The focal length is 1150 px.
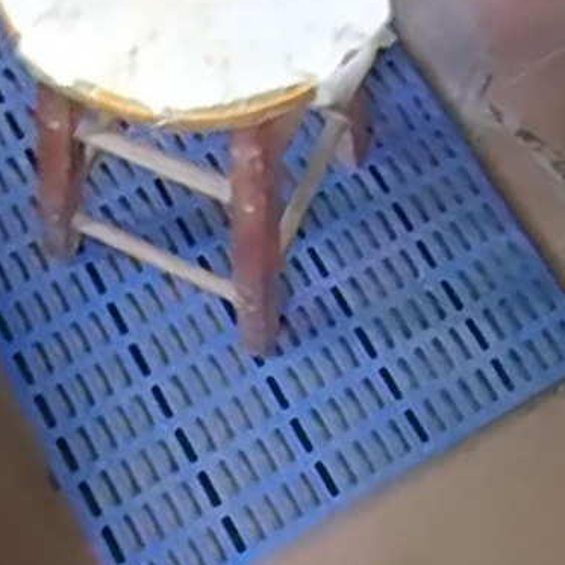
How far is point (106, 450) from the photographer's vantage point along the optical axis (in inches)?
50.89

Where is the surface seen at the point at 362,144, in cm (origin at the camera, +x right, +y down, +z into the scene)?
(9.8, -16.8, 139.4)

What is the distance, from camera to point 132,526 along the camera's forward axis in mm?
1265

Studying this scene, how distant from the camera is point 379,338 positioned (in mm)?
1324

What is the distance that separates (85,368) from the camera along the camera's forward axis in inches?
51.88

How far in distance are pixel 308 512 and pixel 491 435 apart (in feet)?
0.748

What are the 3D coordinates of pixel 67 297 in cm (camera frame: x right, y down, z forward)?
(-24.9, 1.7, 134.2)

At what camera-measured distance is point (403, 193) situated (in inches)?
54.31

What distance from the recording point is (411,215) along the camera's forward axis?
137.1 centimetres

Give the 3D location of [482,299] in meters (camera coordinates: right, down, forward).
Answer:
(0.232, 0.019, 1.342)

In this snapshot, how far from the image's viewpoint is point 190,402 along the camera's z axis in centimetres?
130.9

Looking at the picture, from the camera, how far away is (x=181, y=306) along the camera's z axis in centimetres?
133.5

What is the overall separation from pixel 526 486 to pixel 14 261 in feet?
2.102

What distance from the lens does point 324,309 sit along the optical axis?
1.337 m

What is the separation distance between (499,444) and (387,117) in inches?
16.26

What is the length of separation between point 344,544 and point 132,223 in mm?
440

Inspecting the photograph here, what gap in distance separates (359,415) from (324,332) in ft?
0.334

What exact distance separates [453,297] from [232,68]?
644 mm
